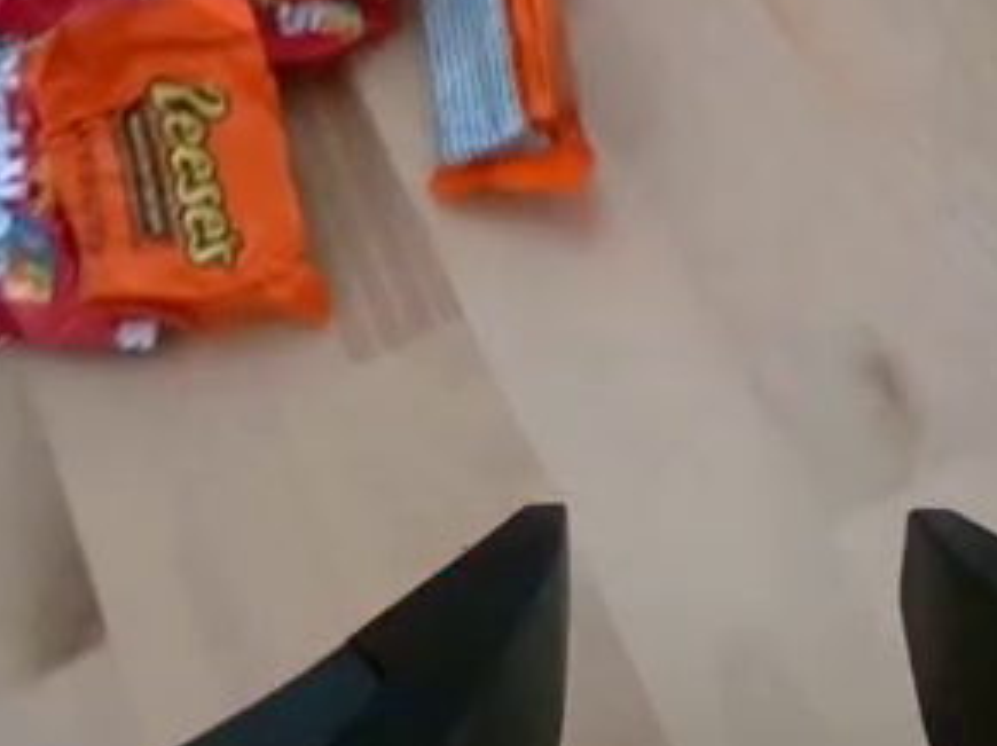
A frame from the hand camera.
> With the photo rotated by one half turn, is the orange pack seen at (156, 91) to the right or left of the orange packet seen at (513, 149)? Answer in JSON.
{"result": "right"}
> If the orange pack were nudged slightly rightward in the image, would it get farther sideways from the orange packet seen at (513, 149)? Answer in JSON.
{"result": "no"}
